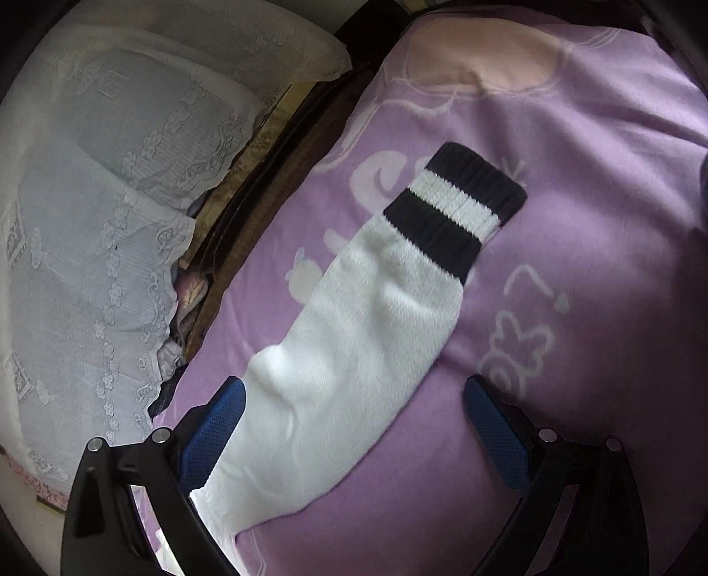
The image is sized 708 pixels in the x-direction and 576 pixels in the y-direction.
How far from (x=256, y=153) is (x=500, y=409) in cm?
50.8

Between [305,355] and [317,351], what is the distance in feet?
0.033

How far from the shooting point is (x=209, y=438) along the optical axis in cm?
7.3

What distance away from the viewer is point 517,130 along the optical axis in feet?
0.342

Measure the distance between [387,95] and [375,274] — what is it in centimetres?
17.5

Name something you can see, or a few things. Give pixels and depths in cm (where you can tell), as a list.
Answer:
- lace cover [111, 222]
- black-and-white striped cuff [455, 208]: 12.5 cm

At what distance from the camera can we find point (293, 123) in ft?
1.358

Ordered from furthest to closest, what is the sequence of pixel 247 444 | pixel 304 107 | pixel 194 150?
pixel 304 107, pixel 194 150, pixel 247 444

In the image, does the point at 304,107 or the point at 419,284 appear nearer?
the point at 419,284

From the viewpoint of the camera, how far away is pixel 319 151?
44.8 centimetres

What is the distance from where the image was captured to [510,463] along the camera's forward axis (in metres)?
0.063

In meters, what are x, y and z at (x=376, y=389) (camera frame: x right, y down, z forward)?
(0.010, 0.041, 0.120)

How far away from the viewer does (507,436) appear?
6.9 centimetres

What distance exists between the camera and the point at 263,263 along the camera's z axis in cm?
23.4

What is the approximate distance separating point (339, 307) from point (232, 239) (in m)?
0.400

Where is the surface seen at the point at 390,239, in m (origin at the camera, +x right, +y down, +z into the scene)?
(0.019, -0.034, 0.147)

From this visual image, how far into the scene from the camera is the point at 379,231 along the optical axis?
154 millimetres

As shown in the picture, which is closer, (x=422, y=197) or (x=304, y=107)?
(x=422, y=197)
